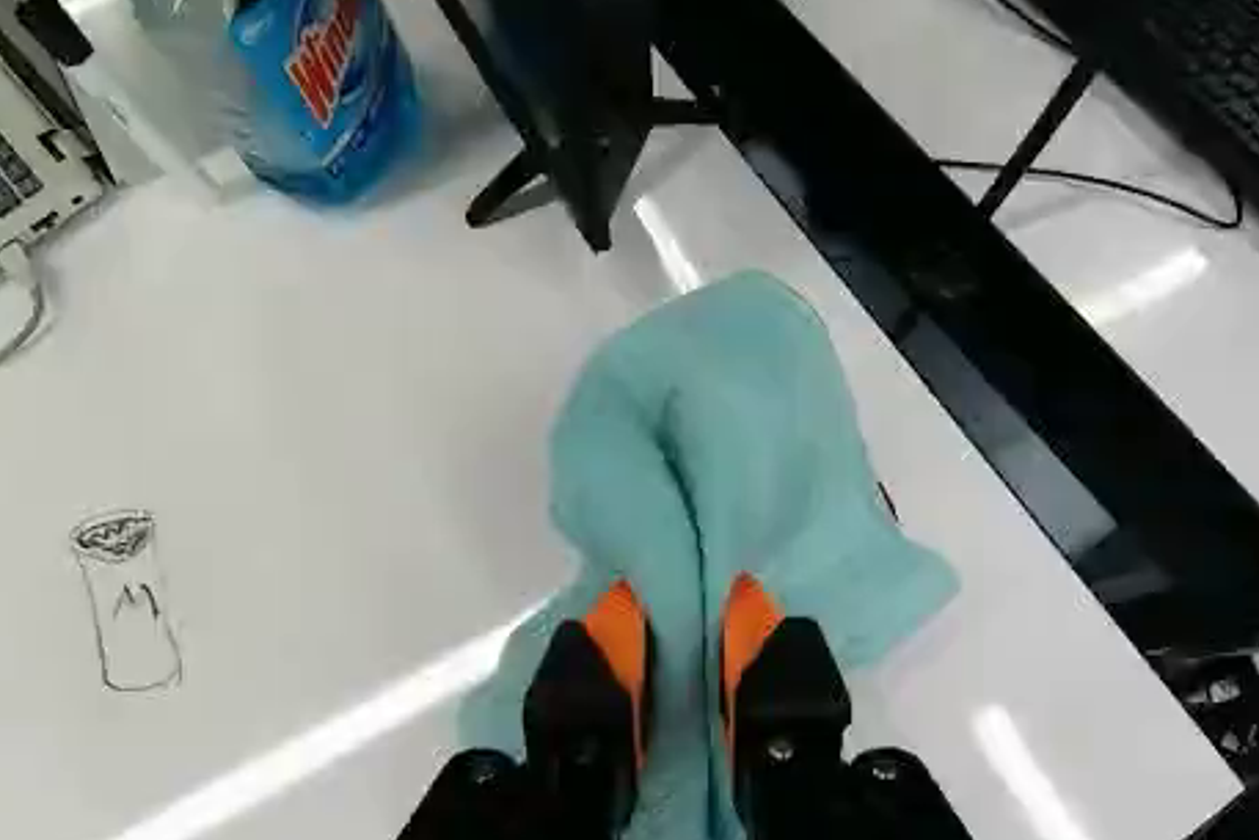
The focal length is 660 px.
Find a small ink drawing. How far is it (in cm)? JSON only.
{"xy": [128, 601], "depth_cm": 29.9}
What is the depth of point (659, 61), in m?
0.41
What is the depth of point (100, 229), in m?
0.37
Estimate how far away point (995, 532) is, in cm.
30.7
